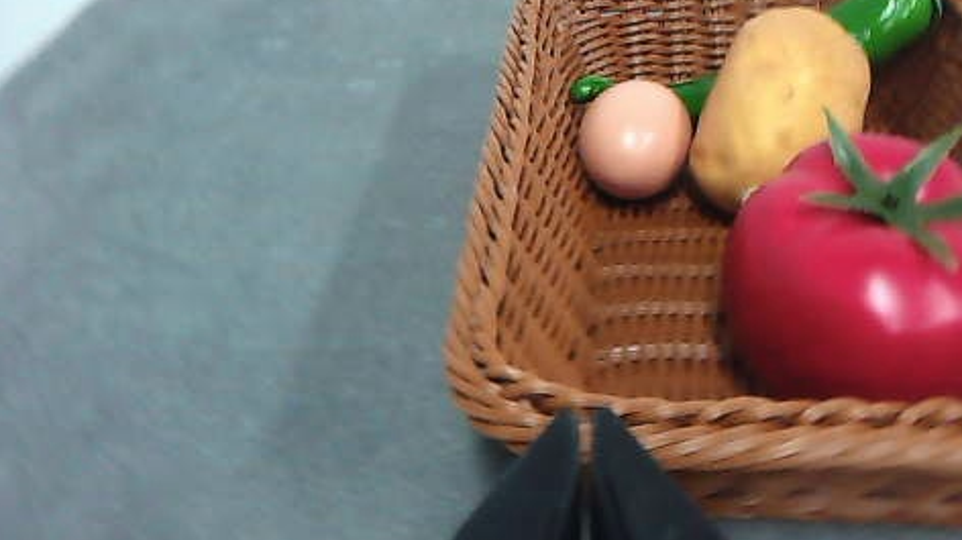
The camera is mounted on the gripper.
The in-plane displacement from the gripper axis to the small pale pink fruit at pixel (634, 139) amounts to 1.7 centimeters to the right and 2.1 centimeters down.
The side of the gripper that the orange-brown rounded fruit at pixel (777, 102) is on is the right.
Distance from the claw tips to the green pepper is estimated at 31.2 centimeters.
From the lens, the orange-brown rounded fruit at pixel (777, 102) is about 31.4 centimeters away.
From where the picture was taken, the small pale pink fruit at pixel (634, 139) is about 33.8 centimeters away.
